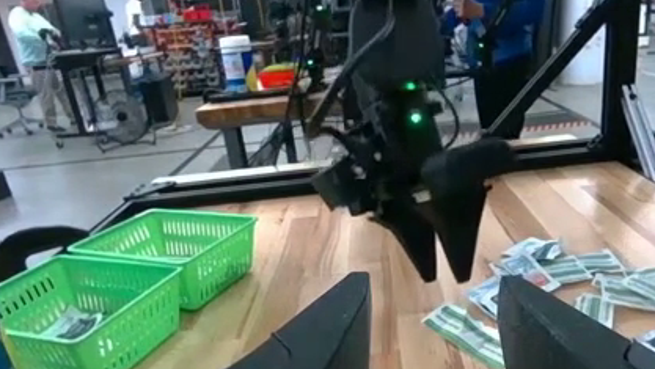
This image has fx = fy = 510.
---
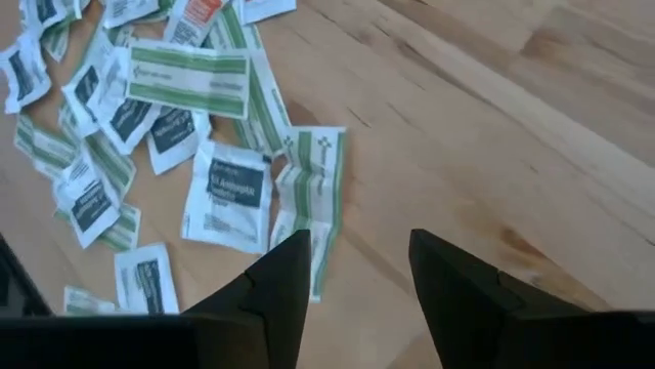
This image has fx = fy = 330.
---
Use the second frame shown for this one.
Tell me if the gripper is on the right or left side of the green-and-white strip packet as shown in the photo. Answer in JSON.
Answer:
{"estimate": "right"}
